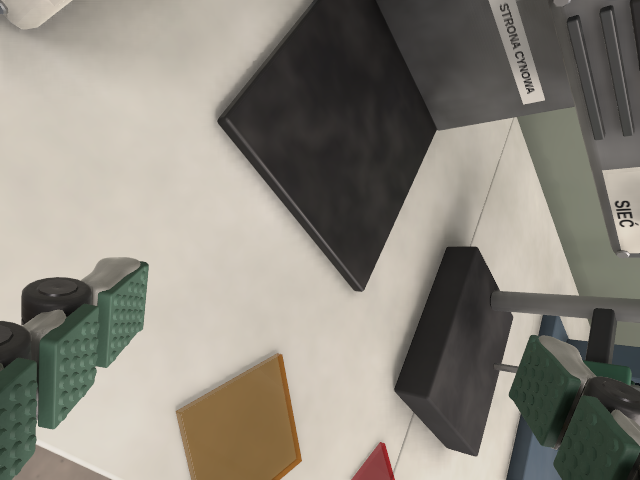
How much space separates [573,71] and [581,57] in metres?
0.01

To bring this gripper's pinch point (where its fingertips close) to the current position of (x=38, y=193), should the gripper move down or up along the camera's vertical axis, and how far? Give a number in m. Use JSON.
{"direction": "up", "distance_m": 0.051}

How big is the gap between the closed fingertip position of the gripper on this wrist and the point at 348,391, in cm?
30.2

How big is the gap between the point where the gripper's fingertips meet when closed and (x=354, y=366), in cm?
30.3

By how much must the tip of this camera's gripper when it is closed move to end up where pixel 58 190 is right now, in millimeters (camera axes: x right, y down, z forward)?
(-140, -53, 100)

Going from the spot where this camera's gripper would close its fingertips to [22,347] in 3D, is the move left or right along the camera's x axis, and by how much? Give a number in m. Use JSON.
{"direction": "left", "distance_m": 0.062}

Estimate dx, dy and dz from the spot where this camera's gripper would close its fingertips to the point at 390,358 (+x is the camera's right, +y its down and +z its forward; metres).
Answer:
(0.066, 0.092, 0.334)

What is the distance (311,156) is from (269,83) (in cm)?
6.5

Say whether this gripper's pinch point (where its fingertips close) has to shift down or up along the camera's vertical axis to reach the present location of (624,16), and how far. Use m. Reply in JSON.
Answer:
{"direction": "up", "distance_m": 0.124}

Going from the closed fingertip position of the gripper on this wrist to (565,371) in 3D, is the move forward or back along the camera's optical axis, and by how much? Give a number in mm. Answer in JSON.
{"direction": "back", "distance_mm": 21}

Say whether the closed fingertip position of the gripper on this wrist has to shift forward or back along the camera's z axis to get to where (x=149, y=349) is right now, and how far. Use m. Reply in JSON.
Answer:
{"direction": "forward", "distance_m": 0.138}

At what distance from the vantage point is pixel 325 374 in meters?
0.41

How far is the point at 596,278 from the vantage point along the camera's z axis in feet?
3.39

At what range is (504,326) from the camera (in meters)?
0.61

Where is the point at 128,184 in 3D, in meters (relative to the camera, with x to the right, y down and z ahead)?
(-0.111, -0.032, 0.276)

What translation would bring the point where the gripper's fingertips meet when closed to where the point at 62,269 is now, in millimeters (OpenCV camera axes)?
(-139, -12, 102)

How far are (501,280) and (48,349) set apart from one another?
69.3 centimetres

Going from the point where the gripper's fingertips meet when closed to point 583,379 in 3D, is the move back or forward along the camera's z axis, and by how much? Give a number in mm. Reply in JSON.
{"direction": "back", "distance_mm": 23}

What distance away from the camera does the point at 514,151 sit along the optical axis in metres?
0.76

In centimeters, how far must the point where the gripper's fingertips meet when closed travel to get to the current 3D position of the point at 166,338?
18.0
